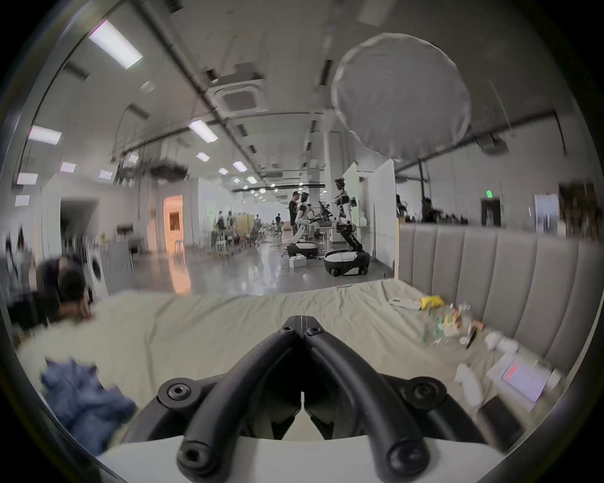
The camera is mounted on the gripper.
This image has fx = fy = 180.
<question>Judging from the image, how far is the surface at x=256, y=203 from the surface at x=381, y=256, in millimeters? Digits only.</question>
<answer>5646</answer>
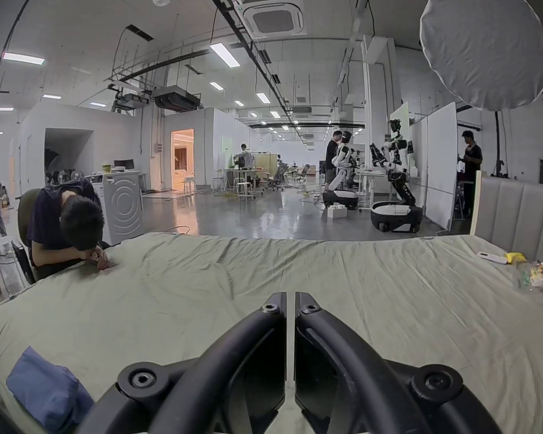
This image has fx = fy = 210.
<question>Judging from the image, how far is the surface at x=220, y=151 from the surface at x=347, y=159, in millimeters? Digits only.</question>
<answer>4841</answer>
